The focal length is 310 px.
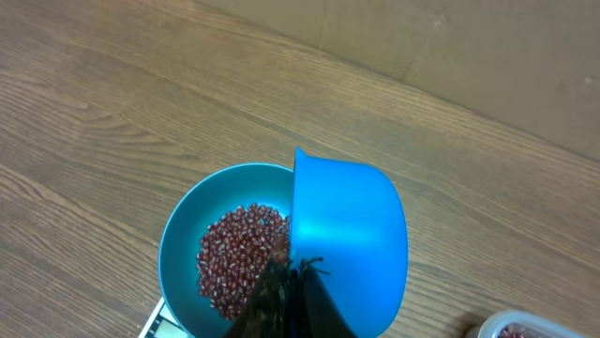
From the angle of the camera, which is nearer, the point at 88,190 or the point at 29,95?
the point at 88,190

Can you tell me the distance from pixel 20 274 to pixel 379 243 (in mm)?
426

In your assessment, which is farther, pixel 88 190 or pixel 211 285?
pixel 88 190

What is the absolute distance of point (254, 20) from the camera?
0.509 meters

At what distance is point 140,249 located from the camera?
1.176 feet

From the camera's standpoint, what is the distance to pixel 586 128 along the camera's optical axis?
0.413 meters

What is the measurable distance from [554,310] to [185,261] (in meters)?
0.429

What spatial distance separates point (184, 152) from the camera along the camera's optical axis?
0.411 metres

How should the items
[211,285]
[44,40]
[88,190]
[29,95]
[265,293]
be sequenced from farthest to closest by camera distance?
[44,40] > [29,95] > [88,190] > [211,285] > [265,293]

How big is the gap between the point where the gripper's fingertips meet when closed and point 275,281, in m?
0.020

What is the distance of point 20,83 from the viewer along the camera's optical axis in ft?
1.443

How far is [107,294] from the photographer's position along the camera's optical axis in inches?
13.29

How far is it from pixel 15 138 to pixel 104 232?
19.2cm

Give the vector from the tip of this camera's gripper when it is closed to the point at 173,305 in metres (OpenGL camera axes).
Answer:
(-0.102, -0.080, -0.156)

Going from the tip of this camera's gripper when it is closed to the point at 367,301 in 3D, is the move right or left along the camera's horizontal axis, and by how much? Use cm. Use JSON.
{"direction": "right", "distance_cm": 2.3}

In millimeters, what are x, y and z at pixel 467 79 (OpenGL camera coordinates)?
(242, 125, -429)

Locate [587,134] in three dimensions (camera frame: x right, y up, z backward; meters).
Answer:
(0.405, 0.046, -0.421)

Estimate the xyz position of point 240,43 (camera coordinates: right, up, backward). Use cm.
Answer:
(-9.3, 20.1, -49.4)

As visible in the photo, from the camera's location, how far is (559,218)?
1.333 ft

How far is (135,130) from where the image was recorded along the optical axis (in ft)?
1.376

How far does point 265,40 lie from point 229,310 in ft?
1.323

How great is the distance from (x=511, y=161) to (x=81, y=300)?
58.1 cm

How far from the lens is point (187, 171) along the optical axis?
1.315 ft

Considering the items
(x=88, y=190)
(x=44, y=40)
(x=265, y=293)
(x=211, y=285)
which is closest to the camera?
(x=265, y=293)

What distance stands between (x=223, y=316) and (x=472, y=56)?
431 millimetres

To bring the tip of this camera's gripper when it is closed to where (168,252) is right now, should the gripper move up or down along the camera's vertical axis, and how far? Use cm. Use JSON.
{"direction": "down", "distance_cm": 4.1}
